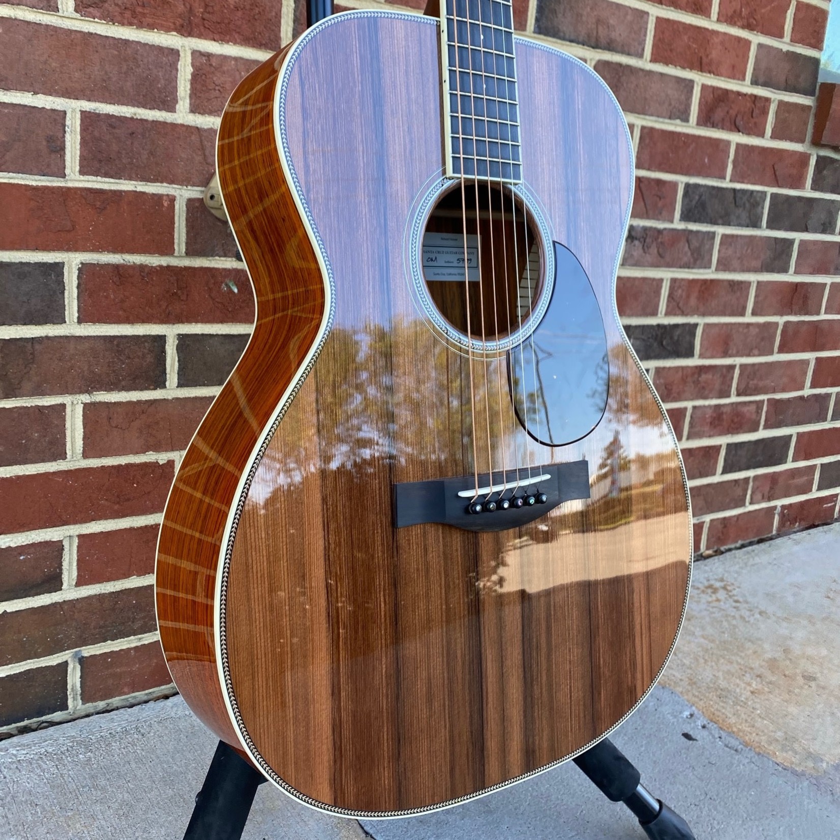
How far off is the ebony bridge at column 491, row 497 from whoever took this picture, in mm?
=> 678 mm
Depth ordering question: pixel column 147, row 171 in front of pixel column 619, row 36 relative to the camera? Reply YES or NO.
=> YES
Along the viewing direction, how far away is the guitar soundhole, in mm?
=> 744 mm
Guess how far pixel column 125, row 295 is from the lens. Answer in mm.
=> 828 mm
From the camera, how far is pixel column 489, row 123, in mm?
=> 701 mm
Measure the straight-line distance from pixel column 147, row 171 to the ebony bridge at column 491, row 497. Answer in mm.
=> 364 mm
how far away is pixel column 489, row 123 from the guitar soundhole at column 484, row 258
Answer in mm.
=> 89 mm
